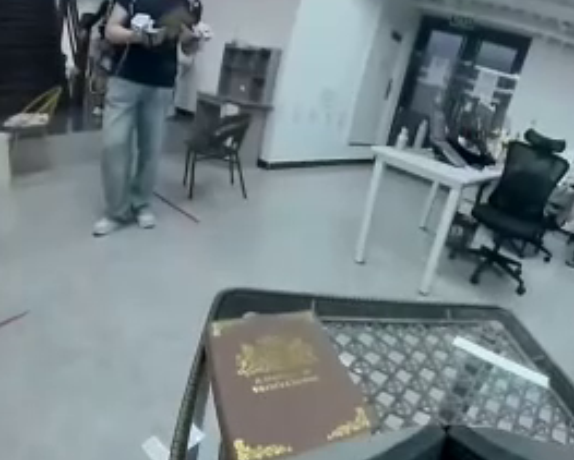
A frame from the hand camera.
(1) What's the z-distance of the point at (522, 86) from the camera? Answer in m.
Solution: 3.640 m.
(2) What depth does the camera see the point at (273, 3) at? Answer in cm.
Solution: 358.0 cm.
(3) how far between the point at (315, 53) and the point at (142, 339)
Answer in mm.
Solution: 3523 mm.
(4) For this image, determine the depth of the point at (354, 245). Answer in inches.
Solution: 95.0 in.
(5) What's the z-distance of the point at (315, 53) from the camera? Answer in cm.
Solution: 378.4 cm.
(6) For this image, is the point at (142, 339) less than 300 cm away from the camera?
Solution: Yes.
